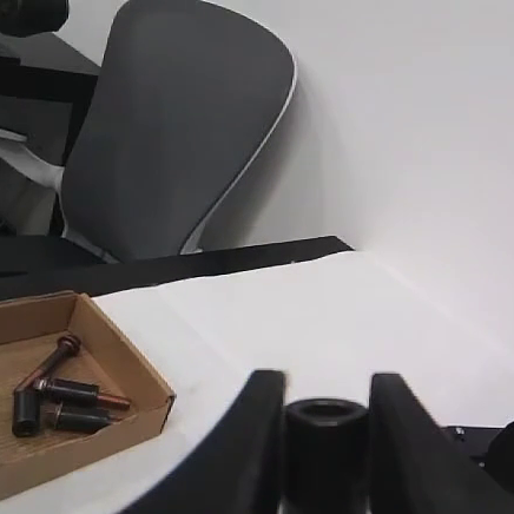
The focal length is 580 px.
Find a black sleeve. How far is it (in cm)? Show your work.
Location: (324, 473)
Endpoints: (284, 481), (367, 483)
Span in pixels = sqrt((367 - 284)**2 + (483 - 481)**2) = 83 px
Real span ~ 1.5 cm
Depth = focal length * real span / span in pixels = 580 * 1.5 / 83 = 10.5 cm
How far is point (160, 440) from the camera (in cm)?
46.8
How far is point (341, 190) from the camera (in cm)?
97.3
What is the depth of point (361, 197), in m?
0.945
